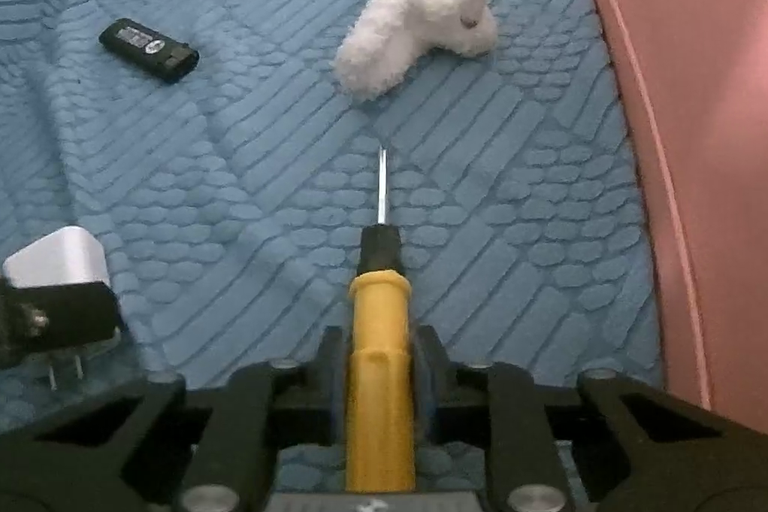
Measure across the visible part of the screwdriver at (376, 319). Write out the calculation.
True size ≈ 1.4 cm
Edges: (353, 320), (408, 319)
Size in pixels = sqrt((408 - 353)^2 + (320 - 319)^2) = 55 px
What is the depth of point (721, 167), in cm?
13.7
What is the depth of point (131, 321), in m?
0.19
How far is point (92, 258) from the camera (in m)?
0.19
